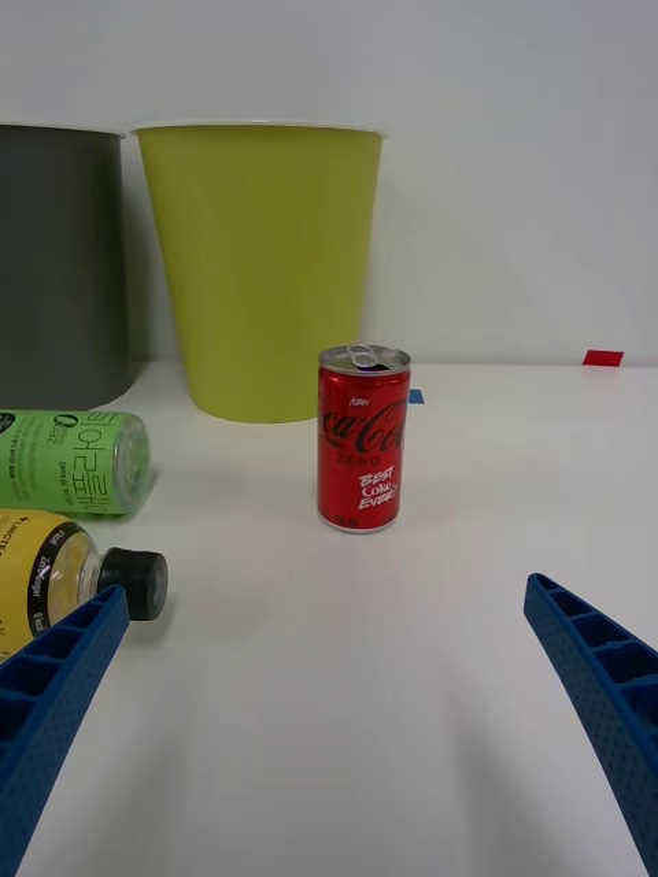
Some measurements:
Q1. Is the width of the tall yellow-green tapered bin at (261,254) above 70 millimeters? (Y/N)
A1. Y

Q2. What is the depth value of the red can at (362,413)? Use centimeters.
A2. about 28.7 centimeters

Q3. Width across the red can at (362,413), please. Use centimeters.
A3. about 4.8 centimeters

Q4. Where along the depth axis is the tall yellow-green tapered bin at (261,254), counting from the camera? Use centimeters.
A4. about 39.8 centimeters

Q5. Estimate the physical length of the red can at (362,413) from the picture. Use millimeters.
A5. about 111 millimeters

